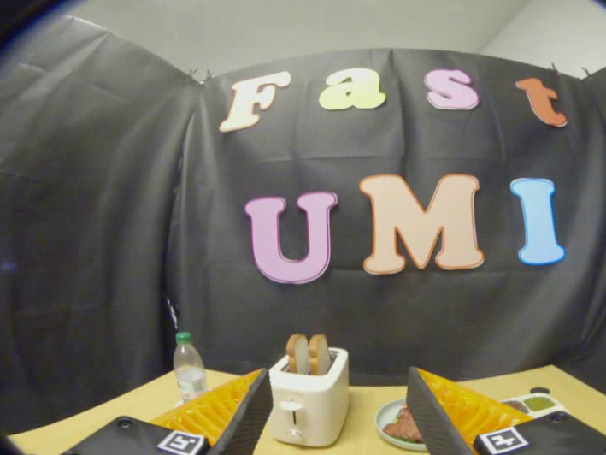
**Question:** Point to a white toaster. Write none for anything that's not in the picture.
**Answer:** (308, 406)

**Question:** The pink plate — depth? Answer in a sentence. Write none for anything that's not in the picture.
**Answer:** none

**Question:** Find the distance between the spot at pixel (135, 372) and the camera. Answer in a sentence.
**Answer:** The spot at pixel (135, 372) has a depth from the camera of 75.4 cm.

